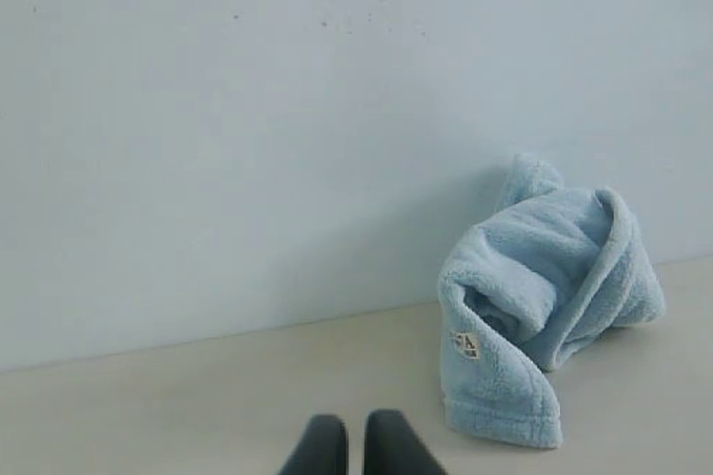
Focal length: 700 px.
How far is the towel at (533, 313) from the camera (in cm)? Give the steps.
Physical size: about 22.3 cm
Edge pixels: (453, 429), (617, 194)
Size in pixels = sqrt((617 - 453)^2 + (429 - 194)^2) = 287 px
Distance = focal length * physical size / size in pixels = 700 * 22.3 / 287 = 54.4 cm
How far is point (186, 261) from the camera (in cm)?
66.3
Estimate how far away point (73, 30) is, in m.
0.565
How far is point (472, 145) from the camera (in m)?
0.675
